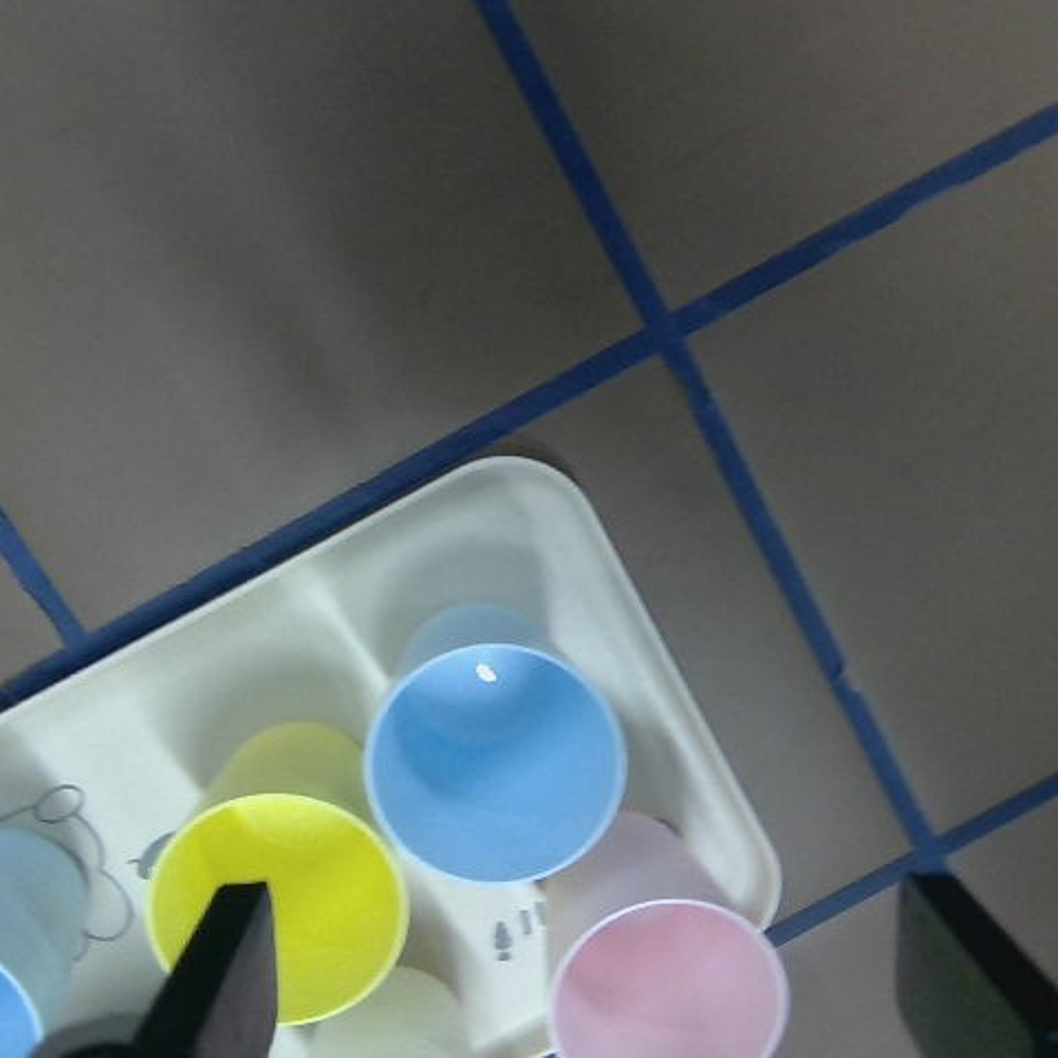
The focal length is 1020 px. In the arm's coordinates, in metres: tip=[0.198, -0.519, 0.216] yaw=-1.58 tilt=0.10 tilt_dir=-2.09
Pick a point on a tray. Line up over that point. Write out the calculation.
Tray: at (100, 761)
Going straight down, the gripper lands at: (496, 632)
Error right in the image ≈ -0.141 m
Error up in the image ≈ -0.056 m
Image right, in the arm's axes = (cos(yaw), sin(yaw)) = (cos(-1.58), sin(-1.58)) = (-0.009, -1.000)
Image up, in the arm's axes = (-sin(yaw), cos(yaw)) = (1.000, -0.009)
Move = error right × image right + error up × image up = -0.141 × (-0.009, -1.000) + (-0.056) × (1.000, -0.009) = (-0.055, 0.142) m
New position = tip + move = (0.198, -0.519) + (-0.055, 0.142) = (0.143, -0.377) m
Distance to move = √((-0.055)² + 0.142²) = 0.152 m
Lined up before moving (within 0.02 m)? 0.152 ≥ 0.02, so no
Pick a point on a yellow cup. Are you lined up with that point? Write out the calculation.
Yellow cup: at (281, 816)
Going straight down, the gripper lands at: (496, 632)
Error right in the image ≈ -0.077 m
Error up in the image ≈ -0.079 m
Image right, in the arm's axes = (cos(yaw), sin(yaw)) = (cos(-1.58), sin(-1.58)) = (-0.009, -1.000)
Image up, in the arm's axes = (-sin(yaw), cos(yaw)) = (1.000, -0.009)
Move = error right × image right + error up × image up = -0.077 × (-0.009, -1.000) + (-0.079) × (1.000, -0.009) = (-0.078, 0.078) m
New position = tip + move = (0.198, -0.519) + (-0.078, 0.078) = (0.120, -0.441) m
Distance to move = √((-0.078)² + 0.078²) = 0.110 m
Lined up (within 0.02 m)? 0.110 ≥ 0.02, so no
